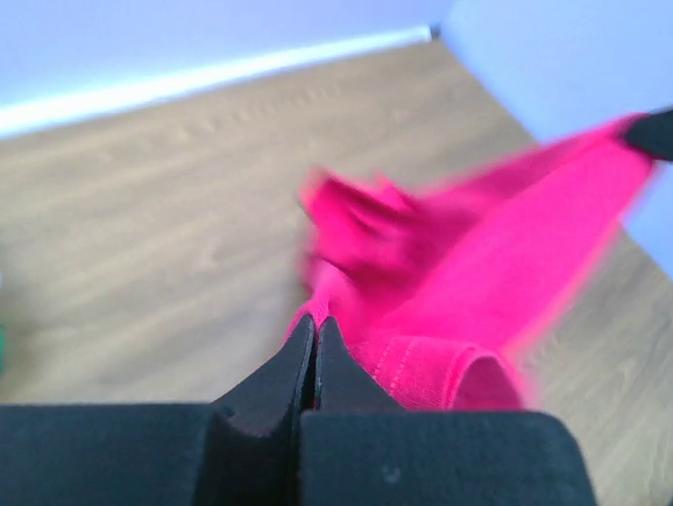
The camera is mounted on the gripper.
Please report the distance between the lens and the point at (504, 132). about 718 millimeters
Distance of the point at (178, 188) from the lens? about 514 millimeters
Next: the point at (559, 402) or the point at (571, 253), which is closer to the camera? the point at (571, 253)
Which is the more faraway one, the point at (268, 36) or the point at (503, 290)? the point at (268, 36)
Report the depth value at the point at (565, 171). about 261 millimeters
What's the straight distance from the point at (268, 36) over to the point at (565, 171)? about 503 millimeters
